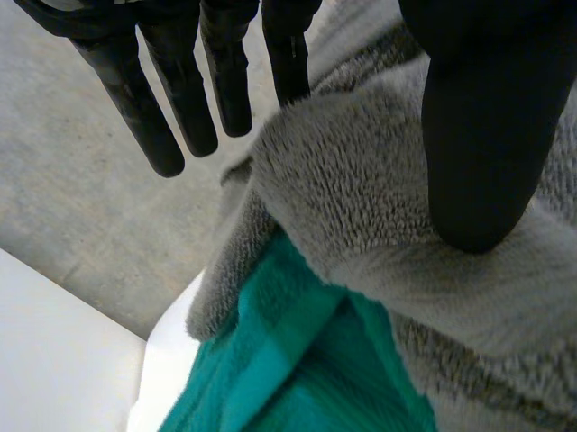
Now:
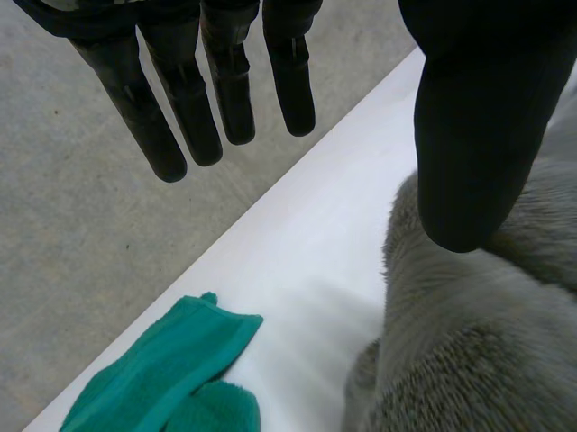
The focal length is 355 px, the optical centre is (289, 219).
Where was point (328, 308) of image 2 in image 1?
out of view
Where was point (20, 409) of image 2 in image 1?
[163, 288]
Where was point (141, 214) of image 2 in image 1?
[267, 76]
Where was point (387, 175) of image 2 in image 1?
out of view
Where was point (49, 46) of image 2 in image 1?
out of view
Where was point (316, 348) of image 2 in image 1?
out of view
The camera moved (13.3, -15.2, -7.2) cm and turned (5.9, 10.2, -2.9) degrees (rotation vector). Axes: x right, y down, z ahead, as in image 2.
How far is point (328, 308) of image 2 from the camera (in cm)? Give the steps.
Match in image 1: out of view, so can't triangulate
Depth by eye ≈ 31.1 cm
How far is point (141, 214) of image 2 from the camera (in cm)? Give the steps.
Match in image 1: (267, 76)
Lens distortion: small
Corrected for the turn = (267, 76) rotated by (-5.9, -10.2, 2.9) degrees = (210, 112)
Parallax in y = 112 - 214 = -102 px
Pixels from centre = 112 - 219 = -107 px
Depth = (focal length × move down - pixels from centre × move ahead) / parallax = (355 × (-15.2) - (-107) × (-7.2)) / (-102) = (-5396 - 770.4) / (-102) = -6166.4 / (-102) = 60.5 cm
